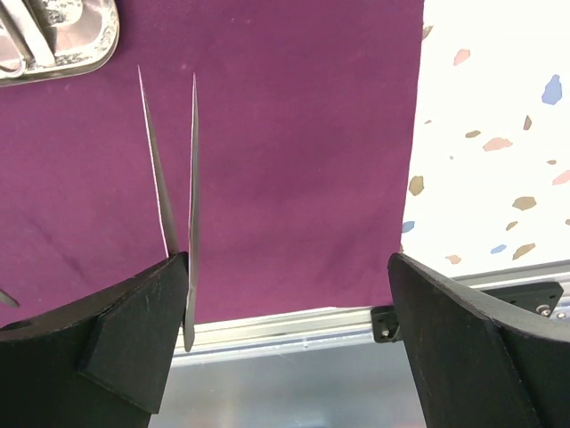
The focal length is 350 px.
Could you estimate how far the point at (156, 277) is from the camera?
11 centimetres
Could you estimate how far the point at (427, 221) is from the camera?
30 centimetres
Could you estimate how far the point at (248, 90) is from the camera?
21 centimetres
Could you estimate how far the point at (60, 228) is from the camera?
29 centimetres
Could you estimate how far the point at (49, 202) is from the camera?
27 centimetres
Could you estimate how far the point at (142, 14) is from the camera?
18 centimetres
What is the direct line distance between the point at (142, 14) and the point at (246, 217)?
15 centimetres
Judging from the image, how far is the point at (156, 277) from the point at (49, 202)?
22 centimetres
